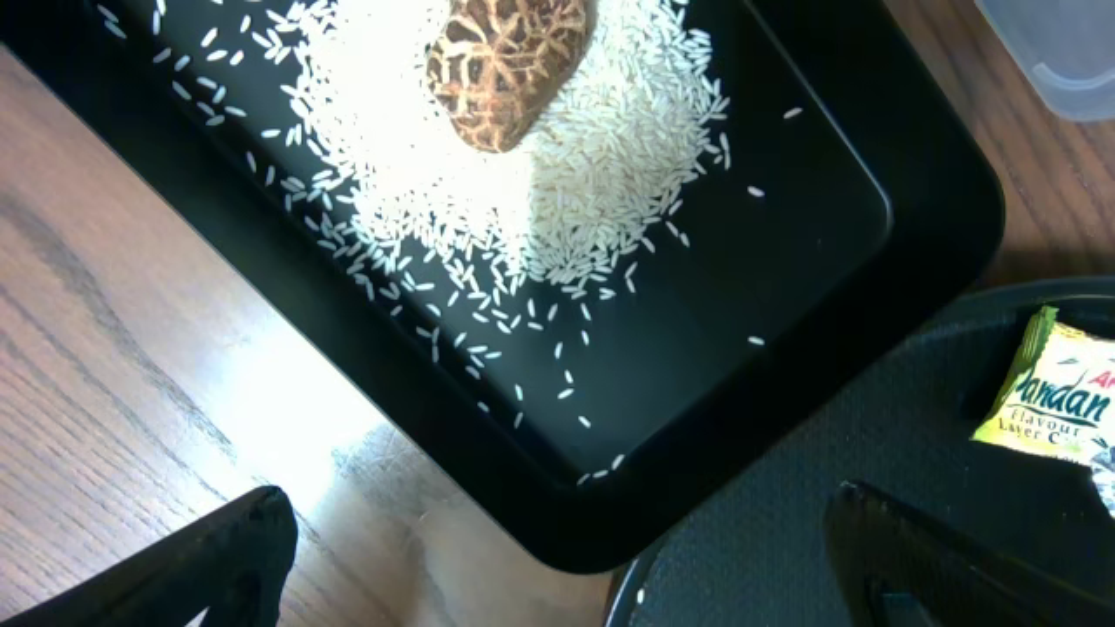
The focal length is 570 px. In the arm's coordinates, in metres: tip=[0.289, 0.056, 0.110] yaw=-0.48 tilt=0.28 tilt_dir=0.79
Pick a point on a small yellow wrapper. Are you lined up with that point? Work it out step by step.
Small yellow wrapper: at (1051, 420)
Spot straight below the gripper: (531, 345)
Gap right in the picture ≈ 0.201 m
Gap up in the picture ≈ -0.028 m
Picture right, in the arm's axes = (cos(yaw), sin(yaw)) = (cos(-0.48), sin(-0.48)) = (0.887, -0.462)
Picture up, in the arm's axes = (-sin(yaw), cos(yaw)) = (0.462, 0.887)
Move = gap right * picture right + gap up * picture up = 0.201 * (0.887, -0.462) + (-0.028) * (0.462, 0.887) = (0.165, -0.118) m
Target = tip + move = (0.289, 0.056) + (0.165, -0.118) = (0.454, -0.062) m
Length of the move = sqrt(0.165^2 + (-0.118)^2) = 0.203 m
Lined up (within 0.02 m)? 0.203 >= 0.02, so no
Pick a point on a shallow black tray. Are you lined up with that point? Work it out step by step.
Shallow black tray: at (823, 267)
Spot straight below the gripper: (531, 345)
Gap right in the picture ≈ 0.110 m
Gap up in the picture ≈ 0.030 m
Picture right, in the arm's axes = (cos(yaw), sin(yaw)) = (cos(-0.48), sin(-0.48)) = (0.887, -0.462)
Picture up, in the arm's axes = (-sin(yaw), cos(yaw)) = (0.462, 0.887)
Move = gap right * picture right + gap up * picture up = 0.110 * (0.887, -0.462) + 0.030 * (0.462, 0.887) = (0.111, -0.024) m
Target = tip + move = (0.289, 0.056) + (0.111, -0.024) = (0.400, 0.032) m
Length of the move = sqrt(0.111^2 + (-0.024)^2) = 0.114 m
Lined up (within 0.02 m)? 0.114 >= 0.02, so no
